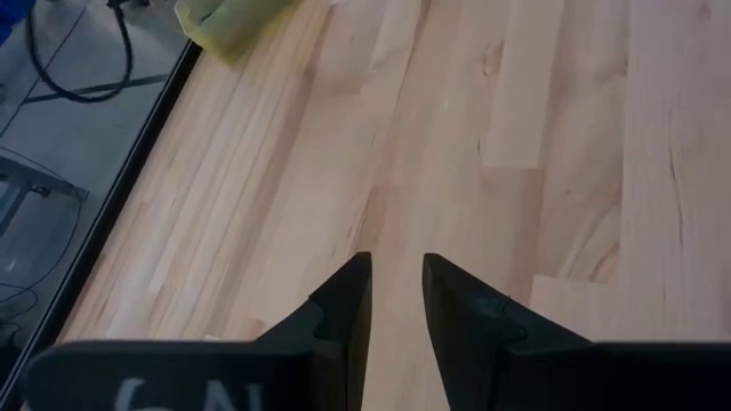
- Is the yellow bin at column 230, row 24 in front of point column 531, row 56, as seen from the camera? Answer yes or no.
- No
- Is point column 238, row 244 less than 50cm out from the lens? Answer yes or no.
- Yes
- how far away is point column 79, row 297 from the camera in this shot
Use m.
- 0.466m
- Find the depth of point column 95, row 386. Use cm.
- 3.5cm
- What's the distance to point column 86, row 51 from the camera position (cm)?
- 355.5cm
